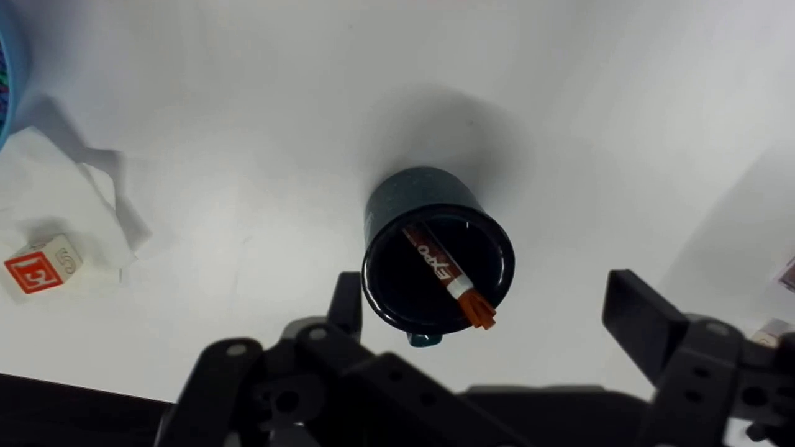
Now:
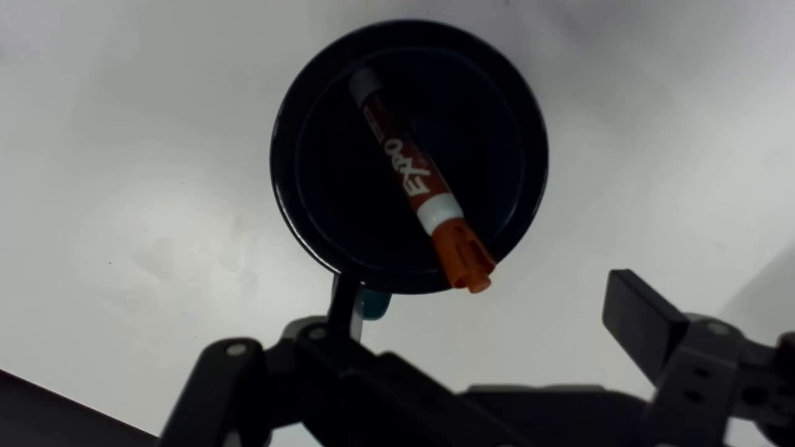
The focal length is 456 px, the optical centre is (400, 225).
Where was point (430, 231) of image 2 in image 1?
[456, 297]
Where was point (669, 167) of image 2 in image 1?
[608, 188]
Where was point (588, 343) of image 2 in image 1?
[581, 307]
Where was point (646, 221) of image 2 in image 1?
[601, 224]
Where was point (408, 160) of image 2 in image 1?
[434, 258]
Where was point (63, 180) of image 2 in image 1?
[225, 294]
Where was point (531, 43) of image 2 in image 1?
[493, 142]
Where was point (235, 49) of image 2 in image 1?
[309, 197]
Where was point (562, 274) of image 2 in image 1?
[551, 270]
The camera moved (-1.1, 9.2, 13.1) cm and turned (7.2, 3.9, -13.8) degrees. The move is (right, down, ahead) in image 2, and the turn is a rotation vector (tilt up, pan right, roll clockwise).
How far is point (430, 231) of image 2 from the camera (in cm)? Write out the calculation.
Match in image 1: (456, 297)
Lens distortion: small
Without the rotation = (456, 297) rotated by (-7.2, -3.9, 13.8) degrees = (400, 364)
Disparity in y = 364 - 231 = 133 px
Pixels from centre = 364 - 225 = 139 px
Depth = (focal length * move down - pixels from centre * move ahead) / disparity = (456 * 9.2 - 139 * 13.1) / 133 = (4195.2 - 1820.9) / 133 = 2374.3 / 133 = 17.9 cm
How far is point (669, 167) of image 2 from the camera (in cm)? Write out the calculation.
Match in image 1: (608, 188)
Lens distortion: small
Without the rotation = (608, 188) rotated by (-7.2, -3.9, 13.8) degrees = (569, 291)
Disparity in y = 291 - 167 = 124 px
Pixels from centre = 291 - 225 = 66 px
Depth = (focal length * move down - pixels from centre * move ahead) / disparity = (456 * 9.2 - 66 * 13.1) / 124 = (4195.2 - 864.6) / 124 = 3330.6 / 124 = 26.9 cm
